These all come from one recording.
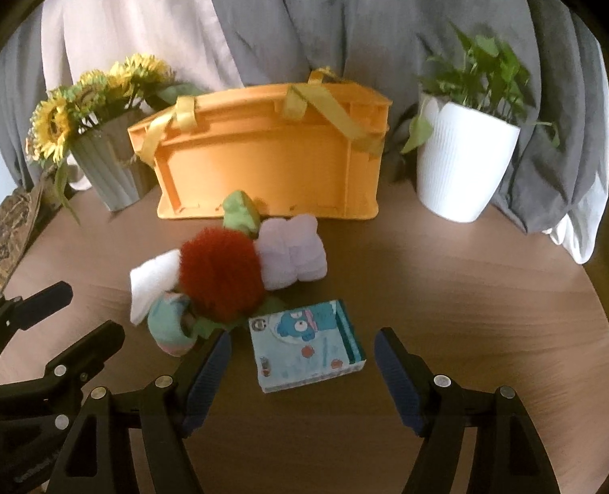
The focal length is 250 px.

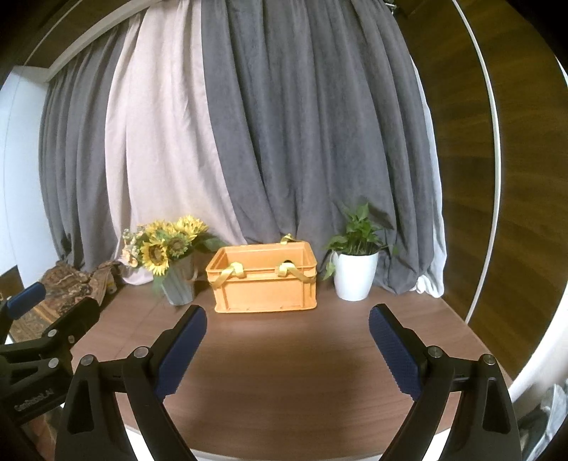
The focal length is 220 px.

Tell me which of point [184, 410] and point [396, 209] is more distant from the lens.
point [396, 209]

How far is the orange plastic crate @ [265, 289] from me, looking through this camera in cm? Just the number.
57.1

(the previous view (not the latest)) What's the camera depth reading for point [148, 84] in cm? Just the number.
29.2

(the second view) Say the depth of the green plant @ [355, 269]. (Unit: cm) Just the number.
57.3

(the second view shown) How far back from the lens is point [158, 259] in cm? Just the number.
50.7

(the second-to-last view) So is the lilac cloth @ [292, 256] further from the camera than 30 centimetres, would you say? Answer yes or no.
no

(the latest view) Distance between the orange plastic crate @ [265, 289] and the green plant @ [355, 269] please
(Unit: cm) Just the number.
24.8

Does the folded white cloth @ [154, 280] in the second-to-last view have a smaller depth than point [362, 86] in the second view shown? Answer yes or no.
yes

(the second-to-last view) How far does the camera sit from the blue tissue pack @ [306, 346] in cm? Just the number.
14.9

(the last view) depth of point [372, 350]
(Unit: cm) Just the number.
42.7

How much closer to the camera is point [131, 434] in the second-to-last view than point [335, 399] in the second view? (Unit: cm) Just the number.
20.7

